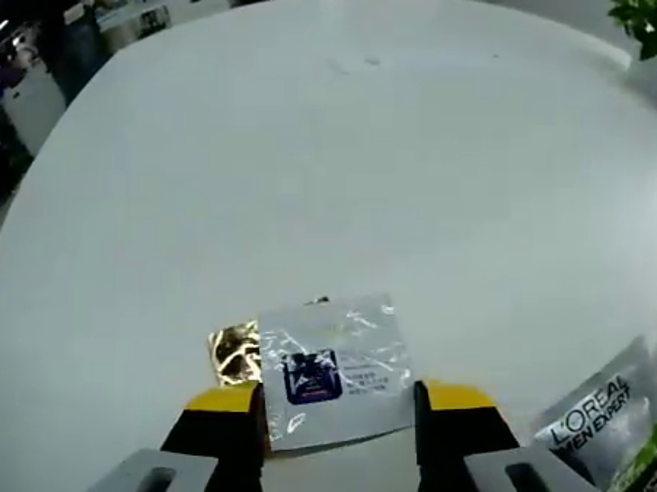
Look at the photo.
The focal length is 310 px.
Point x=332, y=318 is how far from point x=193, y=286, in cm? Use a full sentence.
Measured in 3D, the distance from point x=193, y=286 to point x=332, y=318 is 8 centimetres.
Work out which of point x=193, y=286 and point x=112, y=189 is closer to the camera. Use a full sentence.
From the camera's viewpoint, the closer of point x=193, y=286 and point x=112, y=189 is point x=193, y=286.
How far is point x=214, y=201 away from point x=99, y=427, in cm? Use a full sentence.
In the real scene, point x=214, y=201 and point x=99, y=427 are separated by 16 centimetres, point to point.
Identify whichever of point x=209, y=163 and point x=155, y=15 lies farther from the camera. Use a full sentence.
Comparing how far point x=209, y=163 and point x=155, y=15 are from the camera, the farther is point x=155, y=15.
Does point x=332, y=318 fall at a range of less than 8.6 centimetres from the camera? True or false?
False
